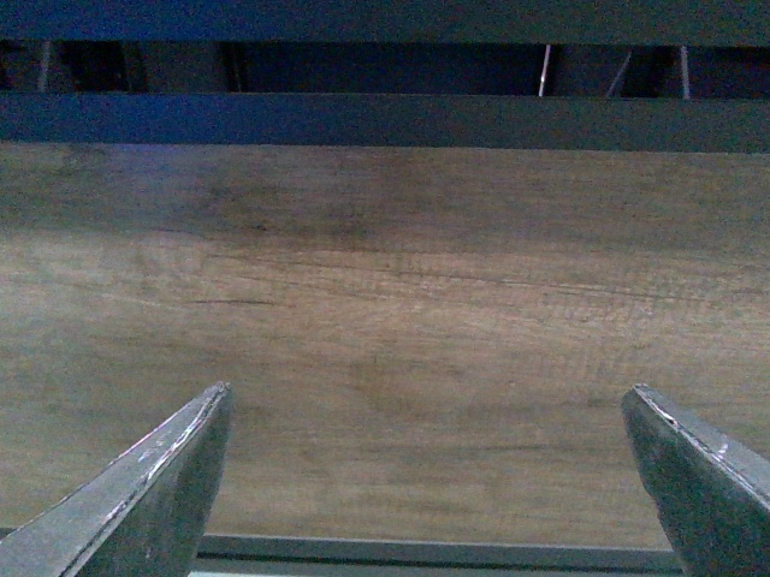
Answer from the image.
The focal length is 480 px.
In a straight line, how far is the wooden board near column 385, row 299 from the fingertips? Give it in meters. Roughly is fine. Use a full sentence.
Distance from the claw tips to the wooden board near column 385, row 299 is estimated at 0.23 metres.
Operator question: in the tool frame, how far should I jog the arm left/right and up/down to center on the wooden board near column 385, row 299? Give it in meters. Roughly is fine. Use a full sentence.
Aligning the claw with the wooden board near column 385, row 299 in the gripper frame takes 0.01 metres to the left and 0.10 metres down.
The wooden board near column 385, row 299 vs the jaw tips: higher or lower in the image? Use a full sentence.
In the image, the wooden board near column 385, row 299 appears higher than the jaw tips.
